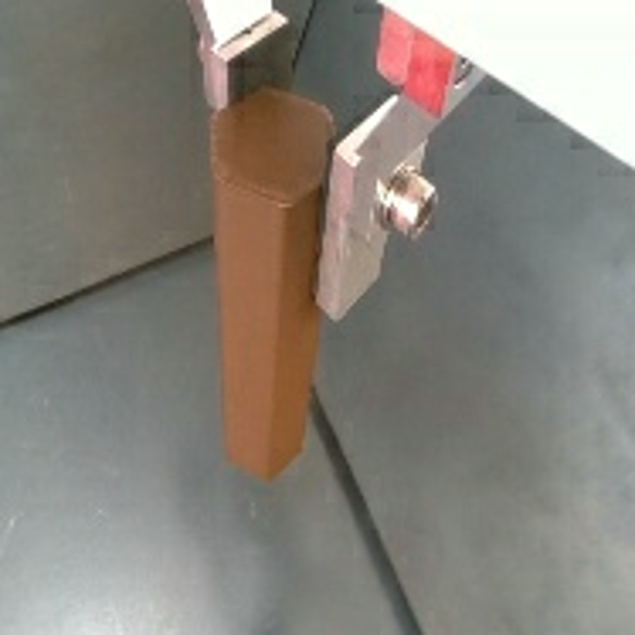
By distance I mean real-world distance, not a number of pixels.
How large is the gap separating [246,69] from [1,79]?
0.21 meters

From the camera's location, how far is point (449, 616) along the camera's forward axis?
26.2cm

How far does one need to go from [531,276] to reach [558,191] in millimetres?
32

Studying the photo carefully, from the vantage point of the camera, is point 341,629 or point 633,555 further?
point 341,629

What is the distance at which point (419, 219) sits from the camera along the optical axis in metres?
0.12

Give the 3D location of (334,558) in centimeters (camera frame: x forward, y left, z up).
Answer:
(28.5, -0.9, -9.7)

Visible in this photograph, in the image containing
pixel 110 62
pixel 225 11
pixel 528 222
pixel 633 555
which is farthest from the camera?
pixel 110 62

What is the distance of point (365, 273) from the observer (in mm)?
139

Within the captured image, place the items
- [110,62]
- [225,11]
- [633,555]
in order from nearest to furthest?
[225,11] → [633,555] → [110,62]

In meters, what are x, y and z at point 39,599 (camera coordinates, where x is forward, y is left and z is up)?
(0.246, 0.138, -0.105)

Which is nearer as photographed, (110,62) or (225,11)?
(225,11)

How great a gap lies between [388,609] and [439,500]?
5.3cm

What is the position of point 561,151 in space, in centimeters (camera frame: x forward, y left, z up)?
(26.5, -11.5, 5.9)

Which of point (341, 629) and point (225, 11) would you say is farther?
point (341, 629)

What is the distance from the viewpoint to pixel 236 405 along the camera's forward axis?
176 mm

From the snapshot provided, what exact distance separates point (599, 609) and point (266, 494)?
0.524ft

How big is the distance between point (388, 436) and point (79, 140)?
0.697 ft

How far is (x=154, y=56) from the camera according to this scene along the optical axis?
303 mm

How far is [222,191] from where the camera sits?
126 mm

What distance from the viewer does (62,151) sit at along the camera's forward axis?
29.0cm

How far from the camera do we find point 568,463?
9.75 inches

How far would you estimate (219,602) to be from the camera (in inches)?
10.39

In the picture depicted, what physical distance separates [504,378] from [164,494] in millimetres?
179
